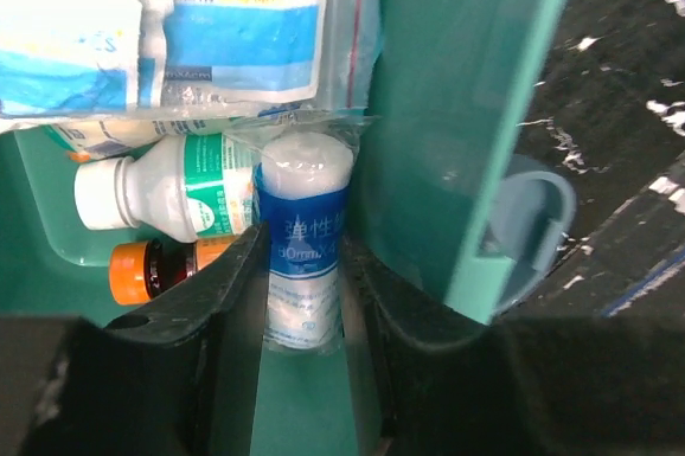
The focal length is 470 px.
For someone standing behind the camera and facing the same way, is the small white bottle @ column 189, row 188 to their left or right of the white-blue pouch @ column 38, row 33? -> right
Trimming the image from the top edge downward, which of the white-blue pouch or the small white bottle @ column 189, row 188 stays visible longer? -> the small white bottle
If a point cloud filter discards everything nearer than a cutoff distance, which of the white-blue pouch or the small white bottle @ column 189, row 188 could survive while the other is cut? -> the small white bottle
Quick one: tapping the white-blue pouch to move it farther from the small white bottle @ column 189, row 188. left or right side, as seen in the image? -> right
